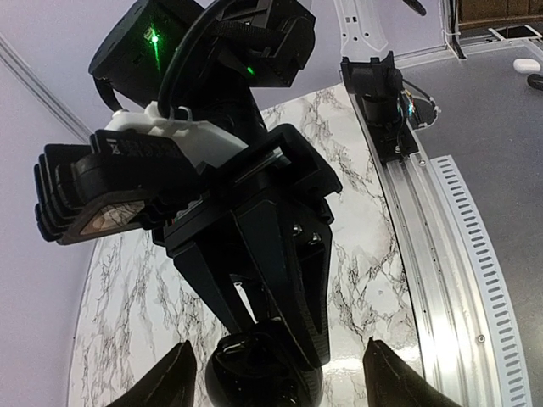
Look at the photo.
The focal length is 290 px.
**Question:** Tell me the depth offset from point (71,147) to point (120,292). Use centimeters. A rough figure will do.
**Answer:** 46 centimetres

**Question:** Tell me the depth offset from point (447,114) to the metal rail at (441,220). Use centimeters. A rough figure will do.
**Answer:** -9 centimetres

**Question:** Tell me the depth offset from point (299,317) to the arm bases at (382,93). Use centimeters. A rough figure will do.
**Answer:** 27 centimetres

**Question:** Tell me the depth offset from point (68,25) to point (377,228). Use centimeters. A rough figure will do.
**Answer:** -7 centimetres

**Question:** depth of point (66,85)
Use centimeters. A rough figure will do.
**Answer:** 59 centimetres

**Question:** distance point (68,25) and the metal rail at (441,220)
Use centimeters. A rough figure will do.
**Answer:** 86 centimetres

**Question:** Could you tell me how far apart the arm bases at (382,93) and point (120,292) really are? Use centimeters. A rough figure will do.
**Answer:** 62 centimetres

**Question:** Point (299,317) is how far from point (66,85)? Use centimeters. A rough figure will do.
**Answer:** 85 centimetres

